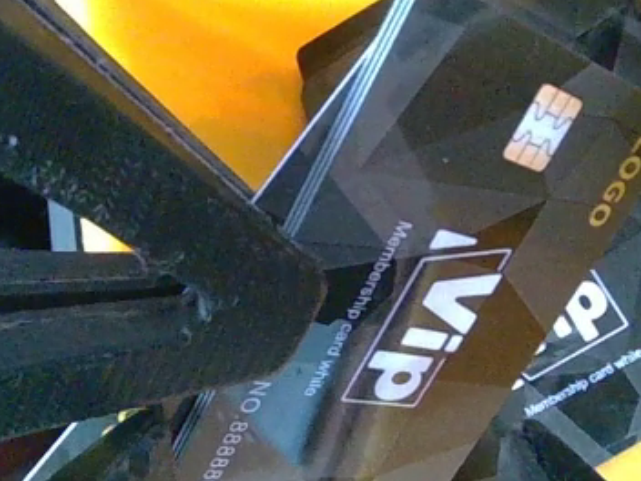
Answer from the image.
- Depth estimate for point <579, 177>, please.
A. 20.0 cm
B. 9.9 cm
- B.
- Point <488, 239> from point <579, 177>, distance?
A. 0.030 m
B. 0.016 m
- B.
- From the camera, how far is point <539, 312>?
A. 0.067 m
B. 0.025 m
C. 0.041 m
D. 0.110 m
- D.
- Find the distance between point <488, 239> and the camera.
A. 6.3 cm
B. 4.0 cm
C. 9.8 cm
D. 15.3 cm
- C.
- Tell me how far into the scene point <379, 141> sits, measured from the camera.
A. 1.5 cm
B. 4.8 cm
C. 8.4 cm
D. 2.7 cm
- C.
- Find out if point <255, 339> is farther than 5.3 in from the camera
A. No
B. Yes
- A.
